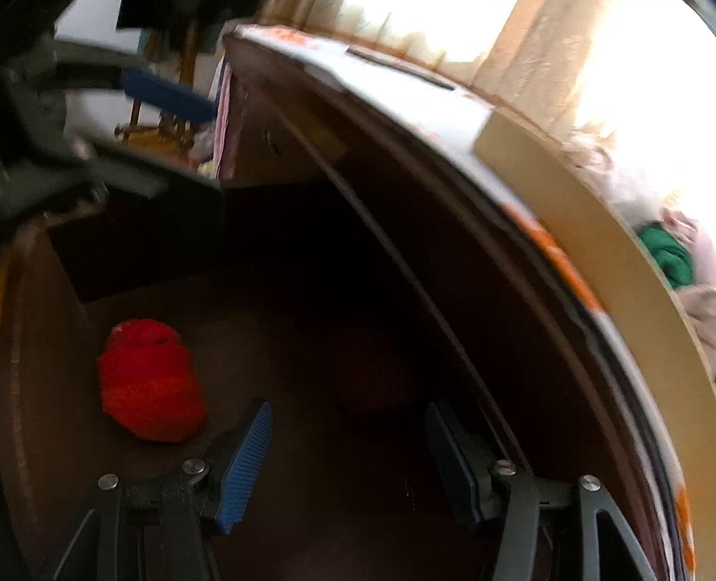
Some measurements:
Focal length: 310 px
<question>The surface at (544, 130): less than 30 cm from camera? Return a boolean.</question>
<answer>false</answer>
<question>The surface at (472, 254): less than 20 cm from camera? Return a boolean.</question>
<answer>true</answer>
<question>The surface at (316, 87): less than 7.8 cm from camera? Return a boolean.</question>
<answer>false</answer>
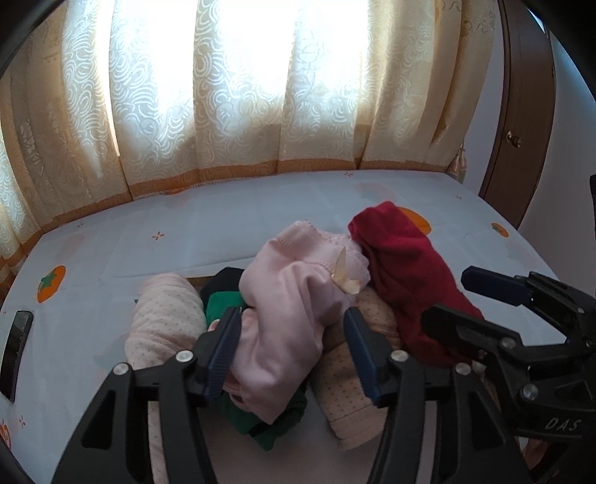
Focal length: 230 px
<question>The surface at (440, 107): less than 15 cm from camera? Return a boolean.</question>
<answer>false</answer>
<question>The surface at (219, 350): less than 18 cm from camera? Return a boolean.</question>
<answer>true</answer>
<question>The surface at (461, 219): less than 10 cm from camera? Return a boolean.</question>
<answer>false</answer>
